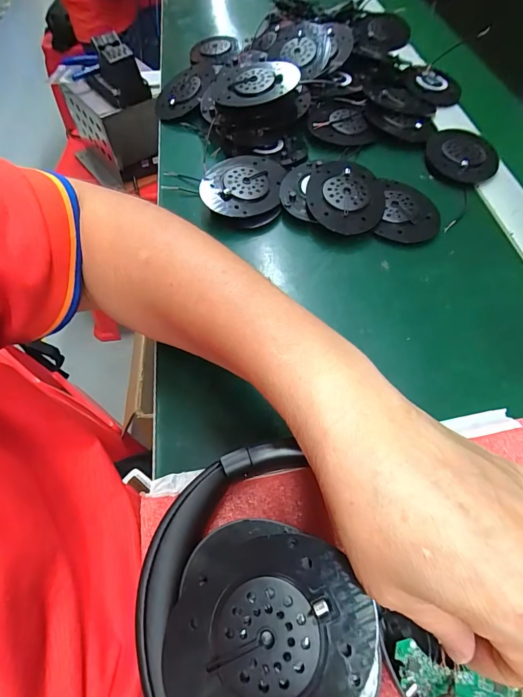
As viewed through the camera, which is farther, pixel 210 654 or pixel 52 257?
pixel 52 257

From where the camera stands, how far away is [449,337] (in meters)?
0.278

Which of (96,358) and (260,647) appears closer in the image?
(260,647)

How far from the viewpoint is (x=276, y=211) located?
13.22 inches

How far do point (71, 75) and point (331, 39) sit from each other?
1.784ft

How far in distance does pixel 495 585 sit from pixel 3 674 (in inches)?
8.13

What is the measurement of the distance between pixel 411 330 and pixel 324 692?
21.6cm

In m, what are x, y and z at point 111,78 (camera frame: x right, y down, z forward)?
(-0.256, -0.461, 0.648)

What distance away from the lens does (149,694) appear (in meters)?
0.153

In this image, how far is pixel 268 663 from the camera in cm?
14.8

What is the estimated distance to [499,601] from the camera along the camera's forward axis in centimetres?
11.2

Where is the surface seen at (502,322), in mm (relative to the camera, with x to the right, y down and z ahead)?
(180, -20, 283)

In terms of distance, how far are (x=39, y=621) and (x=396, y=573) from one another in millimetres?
194

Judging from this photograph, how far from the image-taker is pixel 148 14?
851 mm

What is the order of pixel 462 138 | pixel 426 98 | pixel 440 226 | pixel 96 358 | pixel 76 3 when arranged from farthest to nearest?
1. pixel 96 358
2. pixel 76 3
3. pixel 426 98
4. pixel 462 138
5. pixel 440 226

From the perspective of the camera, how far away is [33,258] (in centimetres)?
18.8

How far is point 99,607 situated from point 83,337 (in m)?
1.018

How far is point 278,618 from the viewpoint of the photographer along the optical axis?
0.153 metres

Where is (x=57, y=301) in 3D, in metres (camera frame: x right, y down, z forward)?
(-0.115, -0.027, 0.214)

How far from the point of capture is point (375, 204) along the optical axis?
0.328 metres

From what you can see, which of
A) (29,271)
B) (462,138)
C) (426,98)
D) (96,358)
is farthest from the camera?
(96,358)

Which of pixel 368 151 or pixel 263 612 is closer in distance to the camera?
pixel 263 612

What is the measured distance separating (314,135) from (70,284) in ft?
1.002
